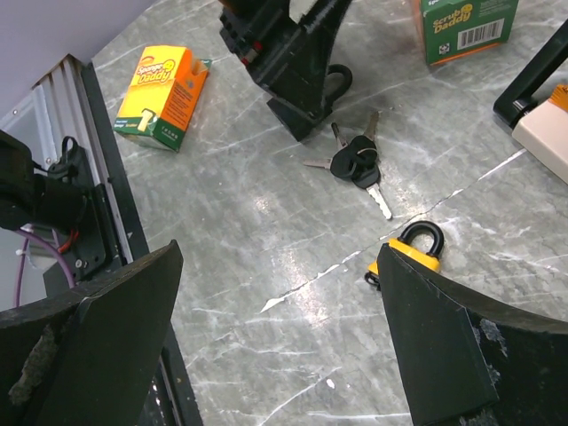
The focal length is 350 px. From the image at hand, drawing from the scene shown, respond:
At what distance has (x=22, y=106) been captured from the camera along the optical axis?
60.7 cm

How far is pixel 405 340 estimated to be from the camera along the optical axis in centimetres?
11.4

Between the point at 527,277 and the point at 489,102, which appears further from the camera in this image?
the point at 489,102

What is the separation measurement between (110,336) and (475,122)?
32.0 centimetres

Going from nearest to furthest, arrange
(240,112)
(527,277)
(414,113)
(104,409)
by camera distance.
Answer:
(104,409) → (527,277) → (414,113) → (240,112)

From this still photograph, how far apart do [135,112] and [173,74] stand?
6.5 cm

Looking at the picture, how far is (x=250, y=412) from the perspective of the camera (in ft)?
1.038

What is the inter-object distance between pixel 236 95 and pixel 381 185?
214mm

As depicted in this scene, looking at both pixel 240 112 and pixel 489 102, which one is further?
pixel 240 112

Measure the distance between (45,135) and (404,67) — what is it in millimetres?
550

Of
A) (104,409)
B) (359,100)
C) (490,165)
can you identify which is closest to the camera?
(104,409)

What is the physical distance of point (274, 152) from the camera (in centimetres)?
38.0

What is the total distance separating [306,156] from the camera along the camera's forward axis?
0.363 m

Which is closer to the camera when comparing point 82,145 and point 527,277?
point 527,277

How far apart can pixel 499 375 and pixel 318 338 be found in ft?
0.861

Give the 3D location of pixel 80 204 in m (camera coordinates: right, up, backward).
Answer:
(-0.273, 0.008, -0.451)

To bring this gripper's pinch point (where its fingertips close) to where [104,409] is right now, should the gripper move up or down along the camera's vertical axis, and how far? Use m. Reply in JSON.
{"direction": "down", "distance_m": 0.033}

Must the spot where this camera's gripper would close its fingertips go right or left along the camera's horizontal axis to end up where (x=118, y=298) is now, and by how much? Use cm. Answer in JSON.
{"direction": "left", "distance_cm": 4.3}

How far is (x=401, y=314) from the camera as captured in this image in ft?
0.383

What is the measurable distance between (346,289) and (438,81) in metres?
0.214

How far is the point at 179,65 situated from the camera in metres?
0.410

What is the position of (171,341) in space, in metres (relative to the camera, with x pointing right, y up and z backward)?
(-0.129, -0.142, -0.378)

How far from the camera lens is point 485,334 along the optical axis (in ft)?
0.217

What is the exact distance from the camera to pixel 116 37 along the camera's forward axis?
558mm

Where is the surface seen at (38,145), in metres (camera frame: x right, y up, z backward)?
(-0.408, 0.105, -0.559)

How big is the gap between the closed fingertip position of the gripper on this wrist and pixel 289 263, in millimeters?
193

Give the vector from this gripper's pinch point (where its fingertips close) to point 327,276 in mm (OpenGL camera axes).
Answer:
(39, -42, -173)
